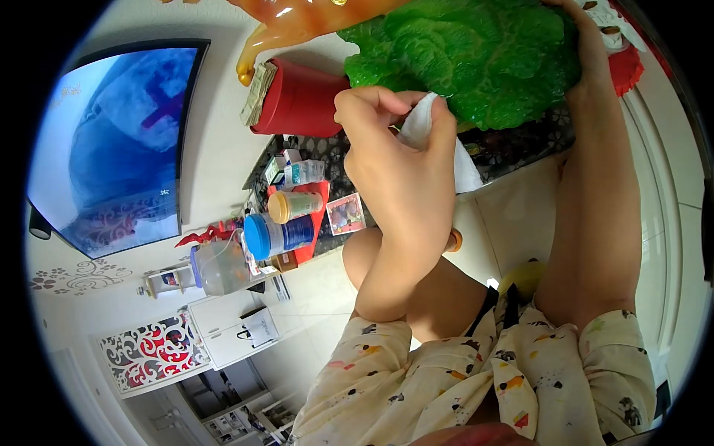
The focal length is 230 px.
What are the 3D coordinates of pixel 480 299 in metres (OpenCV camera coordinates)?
(0.226, 0.141, 0.433)

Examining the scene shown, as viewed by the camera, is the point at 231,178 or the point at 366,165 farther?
the point at 231,178

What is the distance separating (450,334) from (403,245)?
1.030ft

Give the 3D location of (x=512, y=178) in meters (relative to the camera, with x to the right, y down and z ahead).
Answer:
(0.839, -0.325, 1.170)

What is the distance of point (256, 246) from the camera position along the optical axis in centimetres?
54.7

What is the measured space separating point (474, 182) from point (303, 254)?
2.234ft

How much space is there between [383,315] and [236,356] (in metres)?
2.39

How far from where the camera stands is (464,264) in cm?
73.3

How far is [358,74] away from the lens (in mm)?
173

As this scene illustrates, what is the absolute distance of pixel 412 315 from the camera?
401 mm

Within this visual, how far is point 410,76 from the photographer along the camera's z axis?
0.15 m

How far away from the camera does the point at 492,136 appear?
25.6 cm

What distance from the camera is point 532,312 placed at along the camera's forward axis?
13.03 inches

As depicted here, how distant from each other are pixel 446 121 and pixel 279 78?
1.192ft

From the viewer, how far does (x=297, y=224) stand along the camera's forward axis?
0.60m

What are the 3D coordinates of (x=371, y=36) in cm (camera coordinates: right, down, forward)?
(-0.2, -16.3, 13.7)

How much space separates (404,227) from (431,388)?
0.20m

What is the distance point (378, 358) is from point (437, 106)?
279 millimetres

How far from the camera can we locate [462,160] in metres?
0.17
